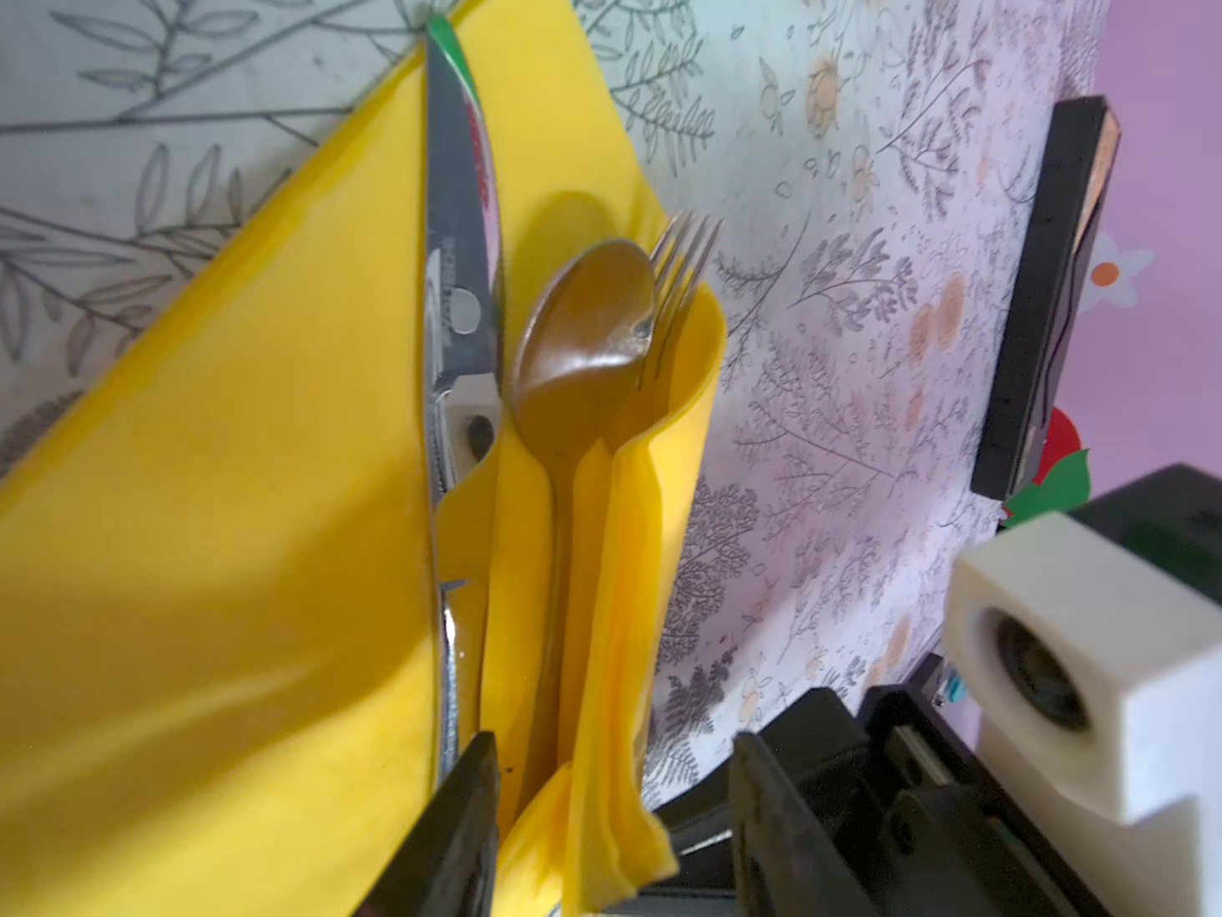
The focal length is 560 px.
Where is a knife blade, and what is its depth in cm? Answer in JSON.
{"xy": [460, 180], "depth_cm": 9.6}
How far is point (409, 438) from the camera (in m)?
0.10
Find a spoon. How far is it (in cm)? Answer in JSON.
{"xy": [588, 337], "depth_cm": 11.7}
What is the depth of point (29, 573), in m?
0.07
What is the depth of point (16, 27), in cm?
6.2
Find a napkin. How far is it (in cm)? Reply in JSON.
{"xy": [137, 689], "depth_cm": 8.0}
